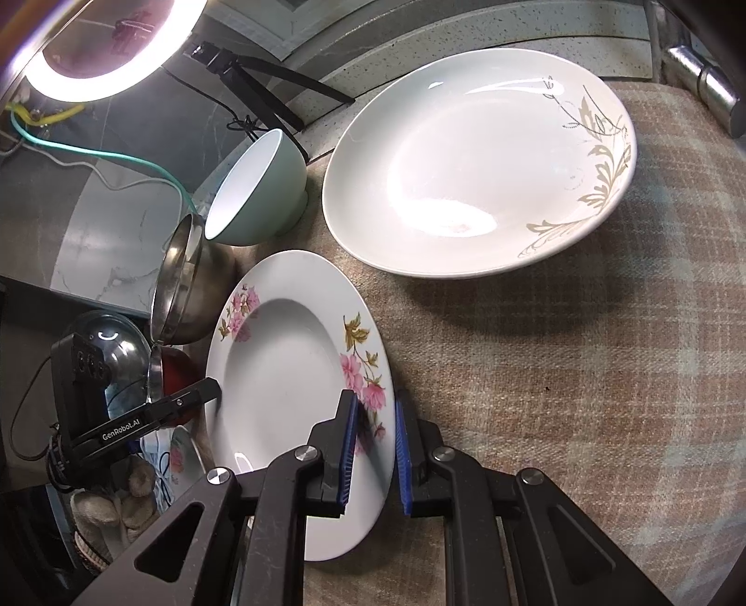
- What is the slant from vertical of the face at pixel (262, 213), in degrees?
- 14 deg
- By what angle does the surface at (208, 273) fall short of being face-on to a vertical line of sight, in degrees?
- 75 deg
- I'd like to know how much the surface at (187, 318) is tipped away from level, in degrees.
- 76 deg
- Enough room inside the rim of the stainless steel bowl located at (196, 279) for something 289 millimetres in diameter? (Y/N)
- N
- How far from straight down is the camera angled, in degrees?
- 39 deg
